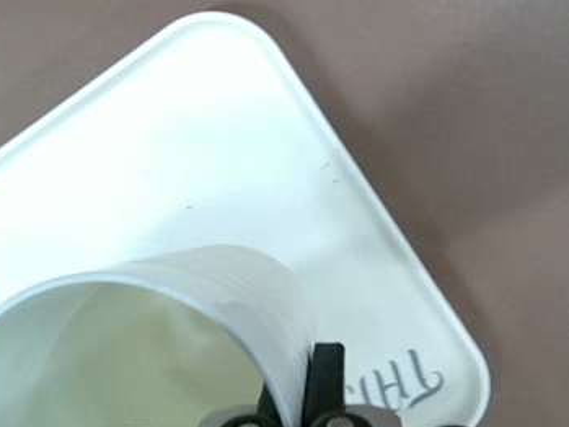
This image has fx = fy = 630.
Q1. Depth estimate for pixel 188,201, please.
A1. approximately 29 centimeters

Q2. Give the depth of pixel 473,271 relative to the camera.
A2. approximately 28 centimeters

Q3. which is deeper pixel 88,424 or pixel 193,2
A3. pixel 193,2

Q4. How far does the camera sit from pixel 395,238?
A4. approximately 28 centimeters

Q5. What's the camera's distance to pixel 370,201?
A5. approximately 27 centimeters

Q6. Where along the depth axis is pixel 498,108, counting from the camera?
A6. approximately 26 centimeters

